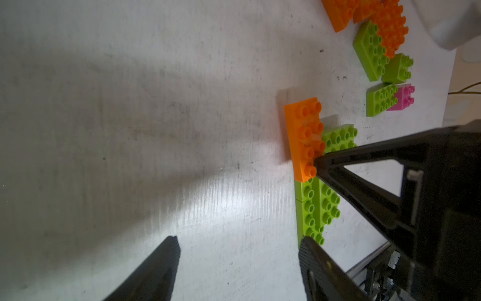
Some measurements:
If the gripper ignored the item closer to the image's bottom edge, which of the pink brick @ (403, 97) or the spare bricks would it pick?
the spare bricks
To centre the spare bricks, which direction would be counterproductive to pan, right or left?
left
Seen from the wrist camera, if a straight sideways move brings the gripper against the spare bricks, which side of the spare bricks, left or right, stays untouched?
right
